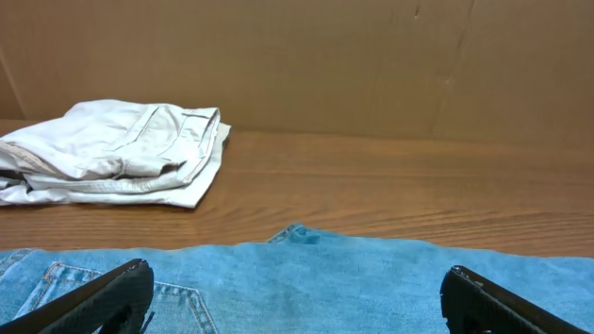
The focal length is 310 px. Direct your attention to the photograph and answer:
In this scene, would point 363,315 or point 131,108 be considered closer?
point 363,315

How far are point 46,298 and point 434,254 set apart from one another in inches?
14.95

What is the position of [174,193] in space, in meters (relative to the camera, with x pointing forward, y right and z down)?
(0.387, -0.154, 0.034)

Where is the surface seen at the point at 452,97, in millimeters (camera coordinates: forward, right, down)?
(619, 316, -141)

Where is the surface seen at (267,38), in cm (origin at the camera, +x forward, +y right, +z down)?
(54.1, -5.2, -22.7)

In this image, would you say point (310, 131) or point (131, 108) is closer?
point (131, 108)

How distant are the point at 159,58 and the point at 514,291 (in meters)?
0.620

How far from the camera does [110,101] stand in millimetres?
564

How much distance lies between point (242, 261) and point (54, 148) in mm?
315

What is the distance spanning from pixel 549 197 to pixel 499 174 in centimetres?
8.2

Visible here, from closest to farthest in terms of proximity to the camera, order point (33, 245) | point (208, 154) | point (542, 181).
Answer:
1. point (33, 245)
2. point (208, 154)
3. point (542, 181)

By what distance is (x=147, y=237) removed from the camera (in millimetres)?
338

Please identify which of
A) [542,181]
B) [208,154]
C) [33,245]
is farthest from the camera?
[542,181]

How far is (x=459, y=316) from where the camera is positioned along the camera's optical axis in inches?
3.37

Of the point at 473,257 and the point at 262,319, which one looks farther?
the point at 473,257

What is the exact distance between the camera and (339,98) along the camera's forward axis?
60.5 centimetres

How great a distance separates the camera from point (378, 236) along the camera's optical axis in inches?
14.73

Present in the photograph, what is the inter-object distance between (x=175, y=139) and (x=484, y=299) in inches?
19.09

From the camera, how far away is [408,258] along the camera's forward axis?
1.103 ft

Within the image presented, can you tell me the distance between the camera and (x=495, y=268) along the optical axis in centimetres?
33.8

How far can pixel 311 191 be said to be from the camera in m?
0.446

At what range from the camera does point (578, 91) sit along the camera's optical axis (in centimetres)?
62.9

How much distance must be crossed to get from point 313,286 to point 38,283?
248mm
